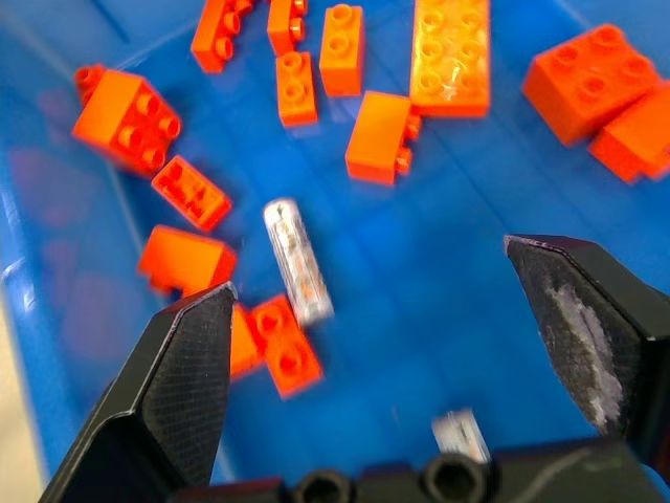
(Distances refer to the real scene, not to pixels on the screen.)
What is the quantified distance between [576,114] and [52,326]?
17.5 centimetres

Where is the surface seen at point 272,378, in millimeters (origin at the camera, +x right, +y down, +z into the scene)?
(-20, 45, 145)

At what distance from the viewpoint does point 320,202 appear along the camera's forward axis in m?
0.165

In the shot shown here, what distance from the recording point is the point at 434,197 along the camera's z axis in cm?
15.8

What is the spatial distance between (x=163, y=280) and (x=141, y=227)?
0.112 ft

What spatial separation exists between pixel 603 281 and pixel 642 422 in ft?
0.073

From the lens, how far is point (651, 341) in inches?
2.27

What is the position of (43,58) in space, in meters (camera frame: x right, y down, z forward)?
(-0.118, -0.080, 0.169)

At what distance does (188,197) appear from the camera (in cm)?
16.5

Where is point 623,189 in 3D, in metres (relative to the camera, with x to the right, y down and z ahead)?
(0.108, -0.023, 0.150)

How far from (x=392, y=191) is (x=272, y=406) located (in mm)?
91

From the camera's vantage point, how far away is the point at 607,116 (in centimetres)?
14.7

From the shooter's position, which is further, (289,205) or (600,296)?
(289,205)

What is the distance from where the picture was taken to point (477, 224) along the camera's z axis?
152 millimetres

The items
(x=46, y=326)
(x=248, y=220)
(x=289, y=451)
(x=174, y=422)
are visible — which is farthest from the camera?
(x=248, y=220)

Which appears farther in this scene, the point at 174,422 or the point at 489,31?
the point at 489,31

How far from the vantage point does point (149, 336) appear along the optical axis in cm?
7.2

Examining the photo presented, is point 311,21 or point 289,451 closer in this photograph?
point 289,451

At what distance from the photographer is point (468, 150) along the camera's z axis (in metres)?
0.162

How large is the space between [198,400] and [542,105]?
160 millimetres

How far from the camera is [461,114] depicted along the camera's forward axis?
0.166 m

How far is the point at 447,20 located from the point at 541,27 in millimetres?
44

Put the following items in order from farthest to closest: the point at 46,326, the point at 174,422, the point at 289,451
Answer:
1. the point at 289,451
2. the point at 46,326
3. the point at 174,422
